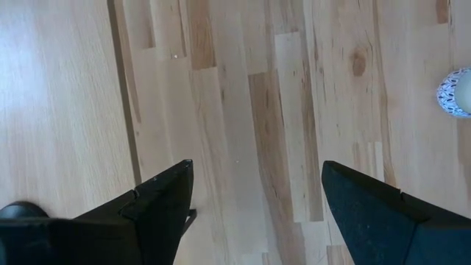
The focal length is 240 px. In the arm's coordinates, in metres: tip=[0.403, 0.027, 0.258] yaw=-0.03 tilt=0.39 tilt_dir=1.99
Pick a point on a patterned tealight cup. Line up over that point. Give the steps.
Patterned tealight cup: pixel (453, 93)
Where the gripper would land: (273, 147)
Error right in the picture ≈ 0.214 m
Error up in the picture ≈ 0.068 m
Picture right, in the arm's axes = (cos(yaw), sin(yaw)) = (cos(-0.03), sin(-0.03)) = (1.000, -0.030)
Picture up, in the arm's axes = (-sin(yaw), cos(yaw)) = (0.030, 1.000)
Move = error right × picture right + error up × picture up = 0.214 × (1.000, -0.030) + 0.068 × (0.030, 1.000) = (0.216, 0.062) m
Target = tip + move = (0.403, 0.027) + (0.216, 0.062) = (0.619, 0.089) m
Distance to move = √(0.216² + 0.062²) = 0.225 m
Lined up before moving (within 0.02 m)? 0.225 ≥ 0.02, so no
